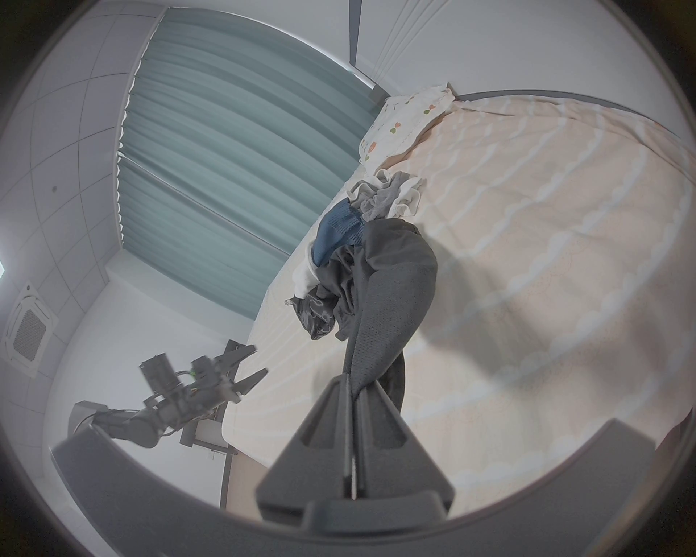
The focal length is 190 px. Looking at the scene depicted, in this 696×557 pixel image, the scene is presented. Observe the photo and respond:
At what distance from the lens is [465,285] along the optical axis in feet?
0.66

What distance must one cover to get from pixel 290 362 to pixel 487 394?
0.52m

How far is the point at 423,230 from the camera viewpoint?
0.32m

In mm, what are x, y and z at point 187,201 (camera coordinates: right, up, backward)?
(-1682, 817, -1513)

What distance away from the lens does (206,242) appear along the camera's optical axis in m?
1.88

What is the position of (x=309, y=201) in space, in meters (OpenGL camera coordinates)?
(-0.348, 0.704, -1.619)

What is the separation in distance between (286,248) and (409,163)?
1.72 meters

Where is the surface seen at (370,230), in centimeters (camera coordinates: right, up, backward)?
(3.4, 7.2, -27.4)

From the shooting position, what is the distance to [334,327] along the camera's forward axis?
1.361 ft

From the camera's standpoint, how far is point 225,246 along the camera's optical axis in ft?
6.34

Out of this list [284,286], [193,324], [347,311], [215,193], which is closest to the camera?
[347,311]

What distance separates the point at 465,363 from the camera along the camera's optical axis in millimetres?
160

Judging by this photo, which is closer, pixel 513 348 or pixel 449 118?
pixel 513 348

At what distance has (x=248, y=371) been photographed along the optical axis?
93.6 centimetres

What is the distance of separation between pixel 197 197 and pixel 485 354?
2.33 m

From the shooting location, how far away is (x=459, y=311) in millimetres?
194

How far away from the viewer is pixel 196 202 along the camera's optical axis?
1.53 metres

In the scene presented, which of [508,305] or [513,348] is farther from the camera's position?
[508,305]

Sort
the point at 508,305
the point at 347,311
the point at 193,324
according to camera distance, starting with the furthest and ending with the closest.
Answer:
the point at 193,324
the point at 347,311
the point at 508,305

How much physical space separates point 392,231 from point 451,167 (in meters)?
0.22

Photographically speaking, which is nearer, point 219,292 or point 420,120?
point 420,120

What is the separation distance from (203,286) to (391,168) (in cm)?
299.6

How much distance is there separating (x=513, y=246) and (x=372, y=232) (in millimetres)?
186
